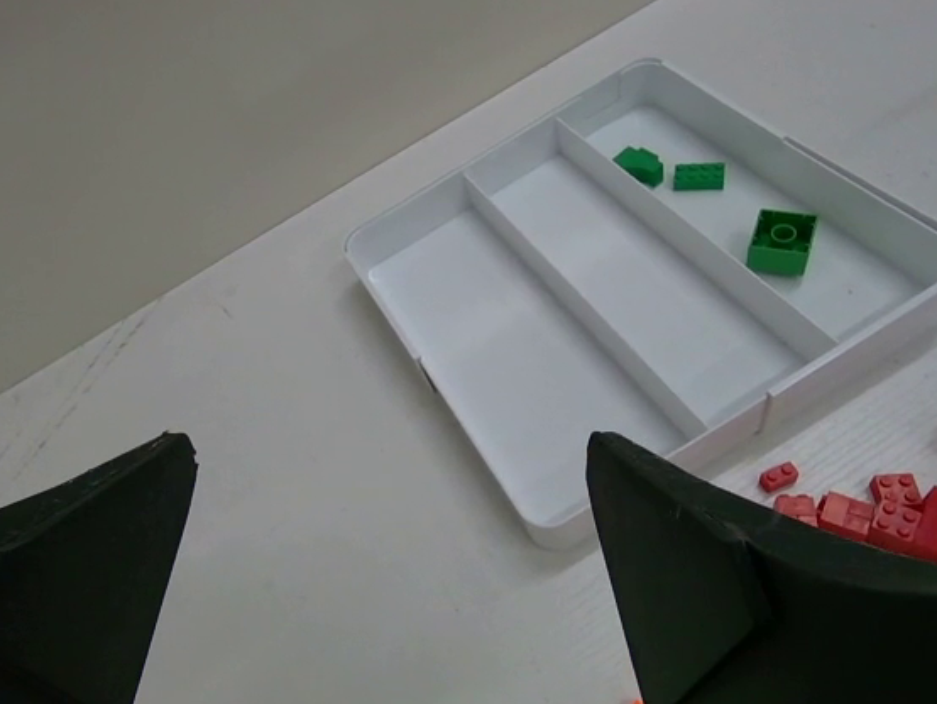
If the robot's other arm moved the white tray located at (569, 302) into line with this gripper, toward which side of the image would it move it?
=> left
With the white tray located at (569, 302) as the goal, is the required motion of the green brick located at (783, 237) to the left or to the right in the image?
=> left
